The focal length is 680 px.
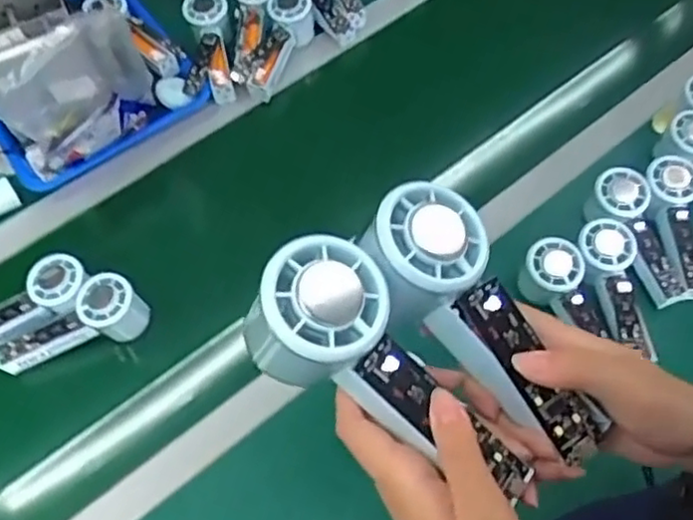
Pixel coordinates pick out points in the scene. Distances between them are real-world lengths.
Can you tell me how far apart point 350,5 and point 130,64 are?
0.297 meters

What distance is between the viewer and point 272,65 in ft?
2.821

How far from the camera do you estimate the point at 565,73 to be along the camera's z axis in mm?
1854

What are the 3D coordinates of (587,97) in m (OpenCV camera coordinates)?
(0.554, -0.373, 1.542)

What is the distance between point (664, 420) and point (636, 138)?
2.009 ft

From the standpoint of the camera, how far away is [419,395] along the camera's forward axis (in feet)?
1.008

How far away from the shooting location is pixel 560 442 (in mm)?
313

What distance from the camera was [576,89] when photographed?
1498mm

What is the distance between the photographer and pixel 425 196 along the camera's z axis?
32.8 cm

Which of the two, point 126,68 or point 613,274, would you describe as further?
point 126,68

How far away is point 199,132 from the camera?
0.872 metres

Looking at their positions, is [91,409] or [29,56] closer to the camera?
[29,56]

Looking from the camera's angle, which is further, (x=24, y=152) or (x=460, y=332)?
(x=24, y=152)

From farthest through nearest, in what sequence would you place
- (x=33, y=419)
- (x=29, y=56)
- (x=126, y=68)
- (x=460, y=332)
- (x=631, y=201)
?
(x=33, y=419) > (x=126, y=68) > (x=631, y=201) > (x=29, y=56) > (x=460, y=332)

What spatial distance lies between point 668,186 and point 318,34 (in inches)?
19.13

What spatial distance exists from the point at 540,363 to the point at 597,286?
0.421 meters

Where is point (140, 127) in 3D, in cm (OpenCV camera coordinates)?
(-24.5, -15.8, 81.2)

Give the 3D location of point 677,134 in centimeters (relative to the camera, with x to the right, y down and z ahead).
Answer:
(38.3, -14.4, 77.4)

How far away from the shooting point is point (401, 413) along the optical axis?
1.002 feet

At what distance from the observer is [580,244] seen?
70.0cm

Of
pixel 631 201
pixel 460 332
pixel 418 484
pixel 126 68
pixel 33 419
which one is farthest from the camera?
pixel 33 419

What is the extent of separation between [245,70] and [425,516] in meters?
0.668

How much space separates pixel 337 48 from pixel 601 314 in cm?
50.2
